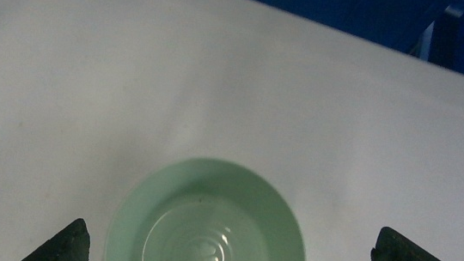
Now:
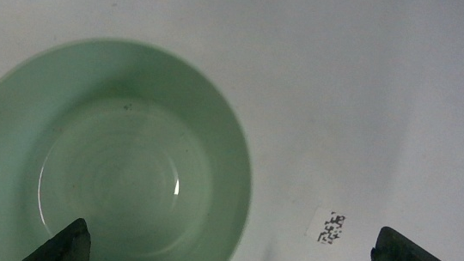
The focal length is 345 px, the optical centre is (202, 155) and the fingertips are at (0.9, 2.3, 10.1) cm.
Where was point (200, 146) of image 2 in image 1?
[256, 223]
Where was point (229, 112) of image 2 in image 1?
[276, 194]
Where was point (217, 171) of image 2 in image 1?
[272, 243]
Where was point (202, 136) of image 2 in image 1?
[257, 216]
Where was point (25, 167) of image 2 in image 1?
[133, 247]
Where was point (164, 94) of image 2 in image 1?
[228, 189]
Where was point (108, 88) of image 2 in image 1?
[187, 187]
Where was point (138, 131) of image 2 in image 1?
[209, 216]
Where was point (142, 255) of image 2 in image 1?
out of view
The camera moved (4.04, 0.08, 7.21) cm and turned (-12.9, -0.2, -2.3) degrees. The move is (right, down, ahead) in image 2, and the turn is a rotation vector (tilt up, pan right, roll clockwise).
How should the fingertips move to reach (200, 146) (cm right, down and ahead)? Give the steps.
Same point in image 1: (256, 223)
Lens distortion: small
With the camera's turn undone = (256, 223) rotated by (12.9, 0.2, 2.3) degrees = (255, 147)
Shift in x = 255 - 200 = 55 px
Pixels from centre = 255 - 202 = 53 px
Depth = (focal length × move right - pixels from centre × move ahead) / shift = (345 × 4.04 - 53 × 7.21) / 55 = (1393.8 - 382.13) / 55 = 1011.67 / 55 = 18.4 cm
Right of the camera = (x - centre x) × depth / focal length = (200 - 202) × 18.4 / 345 = -0.1 cm
Down from the camera = (y - centre y) × depth / focal length = (146 - 155) × 18.4 / 345 = -0.5 cm
Offset = (right, down, depth) - fingertips = (-0.1, -0.5, 18.4) - (0.9, 2.3, 10.1) = (-1.0, -2.8, 8.3) cm
Between the fingers? no
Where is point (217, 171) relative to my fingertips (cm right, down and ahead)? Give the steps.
Same point in image 1: (272, 243)
Lens distortion: small
With the camera's turn undone = (272, 243) rotated by (12.9, 0.2, 2.3) degrees = (269, 166)
Shift in x = 269 - 217 = 52 px
Pixels from centre = 269 - 202 = 67 px
Depth = (focal length × move right - pixels from centre × move ahead) / shift = (345 × 4.04 - 67 × 7.21) / 52 = (1393.8 - 483.07) / 52 = 910.73 / 52 = 17.5 cm
Right of the camera = (x - centre x) × depth / focal length = (217 - 202) × 17.5 / 345 = 0.8 cm
Down from the camera = (y - centre y) × depth / focal length = (171 - 155) × 17.5 / 345 = 0.8 cm
Offset = (right, down, depth) - fingertips = (0.8, 0.8, 17.5) - (0.9, 2.3, 10.1) = (-0.1, -1.5, 7.4) cm
Between the fingers? no
